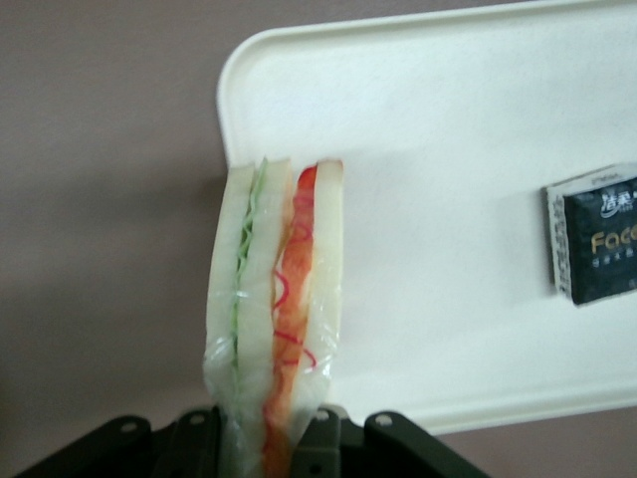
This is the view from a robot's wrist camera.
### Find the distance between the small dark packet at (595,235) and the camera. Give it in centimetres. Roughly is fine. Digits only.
22

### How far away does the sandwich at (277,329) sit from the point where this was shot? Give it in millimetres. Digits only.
114

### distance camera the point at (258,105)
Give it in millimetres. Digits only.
214

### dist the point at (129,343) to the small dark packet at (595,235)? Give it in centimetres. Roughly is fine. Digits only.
30

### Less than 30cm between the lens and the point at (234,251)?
Yep

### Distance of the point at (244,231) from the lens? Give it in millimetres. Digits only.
129

